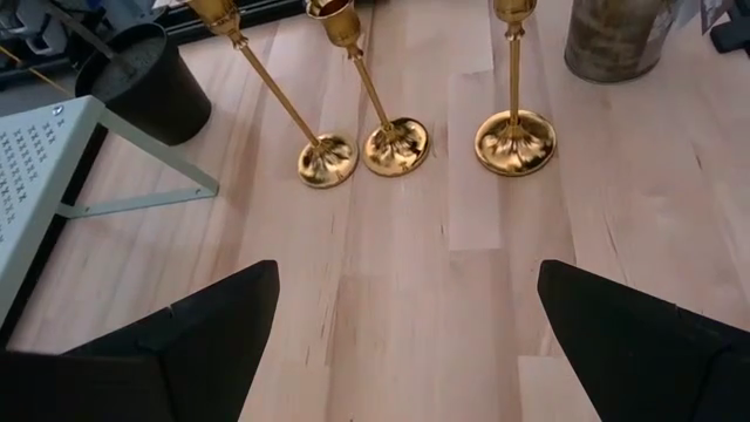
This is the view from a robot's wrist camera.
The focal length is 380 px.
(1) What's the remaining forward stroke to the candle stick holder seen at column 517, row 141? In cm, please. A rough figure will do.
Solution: 22
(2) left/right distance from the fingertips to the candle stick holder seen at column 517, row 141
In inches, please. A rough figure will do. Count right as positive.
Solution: 4
